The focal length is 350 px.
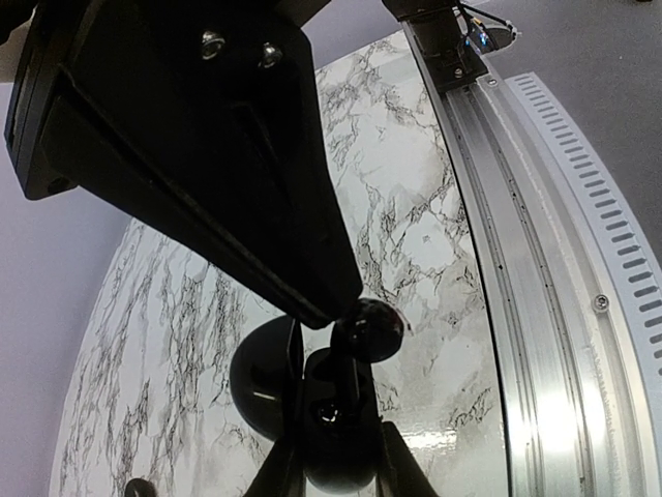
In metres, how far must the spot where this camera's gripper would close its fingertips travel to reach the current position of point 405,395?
0.137

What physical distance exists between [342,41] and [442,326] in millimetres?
595

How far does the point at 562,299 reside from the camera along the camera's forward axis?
0.639 feet

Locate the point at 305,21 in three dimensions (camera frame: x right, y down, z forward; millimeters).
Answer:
(-9, -69, 87)

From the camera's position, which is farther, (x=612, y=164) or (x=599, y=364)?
(x=612, y=164)

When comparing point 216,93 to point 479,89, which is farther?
point 479,89

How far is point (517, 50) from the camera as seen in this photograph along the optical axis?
0.348m

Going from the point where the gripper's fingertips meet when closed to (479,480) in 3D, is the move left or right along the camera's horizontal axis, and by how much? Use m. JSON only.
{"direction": "right", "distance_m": 0.081}

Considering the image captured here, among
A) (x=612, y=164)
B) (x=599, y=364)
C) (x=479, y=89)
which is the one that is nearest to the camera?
(x=599, y=364)

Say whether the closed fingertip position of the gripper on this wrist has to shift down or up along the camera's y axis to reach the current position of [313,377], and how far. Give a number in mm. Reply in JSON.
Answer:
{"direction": "up", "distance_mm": 20}

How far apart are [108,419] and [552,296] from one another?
0.532 m

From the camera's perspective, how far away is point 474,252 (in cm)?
24.6

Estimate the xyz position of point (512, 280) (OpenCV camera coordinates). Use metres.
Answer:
(0.121, 0.017, 0.222)

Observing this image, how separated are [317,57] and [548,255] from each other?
592mm

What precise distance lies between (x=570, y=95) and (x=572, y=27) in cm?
17.0

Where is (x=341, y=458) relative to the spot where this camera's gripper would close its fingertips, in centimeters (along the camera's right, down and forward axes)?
(0.0, -0.5, -1.9)

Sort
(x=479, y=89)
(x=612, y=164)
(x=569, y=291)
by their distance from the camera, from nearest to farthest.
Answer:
(x=569, y=291), (x=612, y=164), (x=479, y=89)

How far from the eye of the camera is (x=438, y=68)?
38.8 cm

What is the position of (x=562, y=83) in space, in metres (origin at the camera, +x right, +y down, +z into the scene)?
(0.237, -0.182, 0.285)

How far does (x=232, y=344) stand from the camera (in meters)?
0.326

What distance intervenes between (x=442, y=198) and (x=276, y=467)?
26.2cm

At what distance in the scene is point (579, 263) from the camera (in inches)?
7.83

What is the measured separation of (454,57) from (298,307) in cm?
43.7

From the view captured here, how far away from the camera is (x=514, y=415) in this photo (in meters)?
0.175

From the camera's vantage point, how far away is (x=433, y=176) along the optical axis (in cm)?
30.5

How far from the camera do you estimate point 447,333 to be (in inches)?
8.83

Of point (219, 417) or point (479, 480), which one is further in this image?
point (219, 417)
